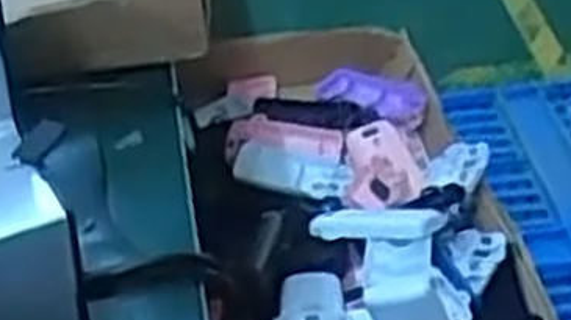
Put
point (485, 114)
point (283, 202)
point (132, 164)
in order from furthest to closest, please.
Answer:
point (485, 114), point (283, 202), point (132, 164)

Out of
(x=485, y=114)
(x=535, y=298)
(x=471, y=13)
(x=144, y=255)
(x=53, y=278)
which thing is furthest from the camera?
(x=471, y=13)

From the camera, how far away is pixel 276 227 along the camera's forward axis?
2.907 feet

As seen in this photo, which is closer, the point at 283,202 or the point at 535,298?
the point at 535,298

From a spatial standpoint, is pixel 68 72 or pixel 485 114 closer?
pixel 68 72

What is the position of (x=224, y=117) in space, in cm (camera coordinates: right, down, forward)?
(-5.2, -3.6, 102.7)

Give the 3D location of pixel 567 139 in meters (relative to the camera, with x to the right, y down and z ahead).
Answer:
(0.244, -0.017, 1.081)

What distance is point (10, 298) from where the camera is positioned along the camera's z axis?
0.394 m

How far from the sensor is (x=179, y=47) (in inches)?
23.25

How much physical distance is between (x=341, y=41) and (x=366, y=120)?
3.98 inches

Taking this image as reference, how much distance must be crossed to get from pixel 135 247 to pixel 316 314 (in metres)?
0.334

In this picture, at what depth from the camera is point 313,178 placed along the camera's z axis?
0.977 m

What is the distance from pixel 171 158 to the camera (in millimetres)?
549

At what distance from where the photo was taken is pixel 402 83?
1.065 meters

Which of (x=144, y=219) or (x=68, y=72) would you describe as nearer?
(x=144, y=219)

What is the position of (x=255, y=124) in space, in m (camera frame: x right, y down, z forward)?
(-0.025, -0.030, 1.004)

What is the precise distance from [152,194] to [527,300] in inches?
16.24

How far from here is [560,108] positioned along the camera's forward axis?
110.7cm

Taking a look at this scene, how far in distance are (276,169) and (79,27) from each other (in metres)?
0.438

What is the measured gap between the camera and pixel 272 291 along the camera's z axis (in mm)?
833

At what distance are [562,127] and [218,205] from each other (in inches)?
13.89

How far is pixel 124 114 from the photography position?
1.842 feet

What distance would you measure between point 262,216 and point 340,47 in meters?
0.247
